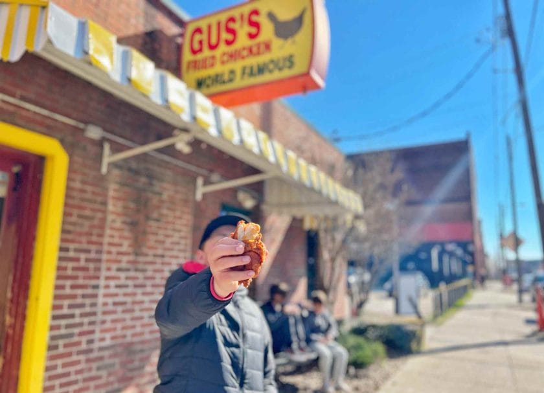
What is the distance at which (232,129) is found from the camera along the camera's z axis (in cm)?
371

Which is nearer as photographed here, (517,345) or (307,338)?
(307,338)

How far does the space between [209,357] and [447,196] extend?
36.0 meters

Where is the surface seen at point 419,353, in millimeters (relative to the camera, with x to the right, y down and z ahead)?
(2902, 3087, 7879)

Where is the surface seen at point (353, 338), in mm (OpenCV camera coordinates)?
(1407, 2446, 6867)

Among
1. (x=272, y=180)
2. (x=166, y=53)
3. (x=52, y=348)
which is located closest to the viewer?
(x=52, y=348)

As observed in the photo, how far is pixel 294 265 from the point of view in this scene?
829 centimetres

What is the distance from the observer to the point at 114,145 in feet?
13.4

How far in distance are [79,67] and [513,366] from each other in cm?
786

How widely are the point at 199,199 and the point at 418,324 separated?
5599 millimetres

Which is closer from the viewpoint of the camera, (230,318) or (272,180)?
(230,318)

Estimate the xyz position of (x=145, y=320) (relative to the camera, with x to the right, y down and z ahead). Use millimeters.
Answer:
(-1379, 1354, 4355)

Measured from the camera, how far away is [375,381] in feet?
19.5

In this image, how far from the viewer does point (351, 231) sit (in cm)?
866

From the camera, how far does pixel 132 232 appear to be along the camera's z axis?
424 cm

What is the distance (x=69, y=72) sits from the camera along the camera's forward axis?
368 centimetres

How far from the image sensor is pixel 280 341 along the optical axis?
5.46 metres

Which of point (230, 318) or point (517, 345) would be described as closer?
point (230, 318)

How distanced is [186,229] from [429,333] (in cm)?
800

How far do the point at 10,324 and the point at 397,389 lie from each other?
481 cm

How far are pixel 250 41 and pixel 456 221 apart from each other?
3256 cm

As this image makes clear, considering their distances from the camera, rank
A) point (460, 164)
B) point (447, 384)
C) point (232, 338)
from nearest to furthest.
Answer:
point (232, 338) < point (447, 384) < point (460, 164)

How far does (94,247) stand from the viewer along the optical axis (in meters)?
3.76
